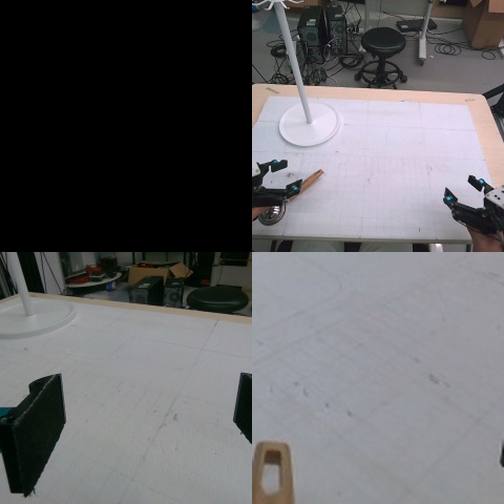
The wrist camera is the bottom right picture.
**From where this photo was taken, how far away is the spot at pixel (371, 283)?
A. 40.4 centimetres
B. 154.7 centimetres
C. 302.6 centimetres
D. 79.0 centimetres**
A

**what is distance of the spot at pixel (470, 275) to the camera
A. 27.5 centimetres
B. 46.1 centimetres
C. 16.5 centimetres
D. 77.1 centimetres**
B

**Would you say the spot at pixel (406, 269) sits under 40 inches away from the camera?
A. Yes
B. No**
A

